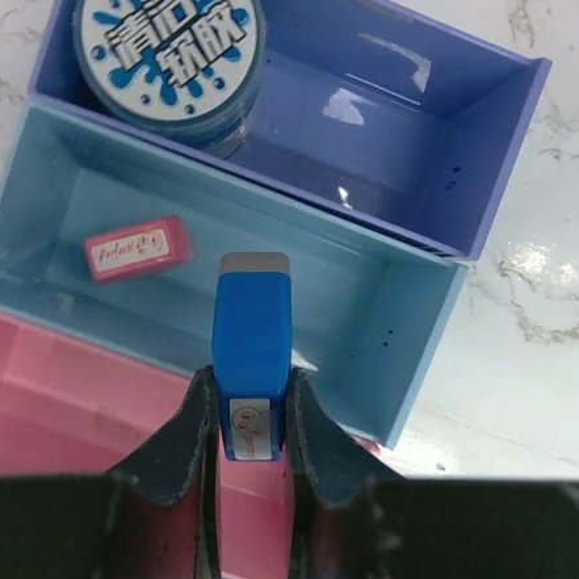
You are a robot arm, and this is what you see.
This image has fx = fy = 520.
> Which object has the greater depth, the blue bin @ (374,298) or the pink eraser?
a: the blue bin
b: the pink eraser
a
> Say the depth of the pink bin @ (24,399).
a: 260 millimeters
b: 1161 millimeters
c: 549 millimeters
a
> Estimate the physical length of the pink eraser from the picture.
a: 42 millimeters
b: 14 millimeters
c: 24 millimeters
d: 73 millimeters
a
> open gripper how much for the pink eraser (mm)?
19 millimeters
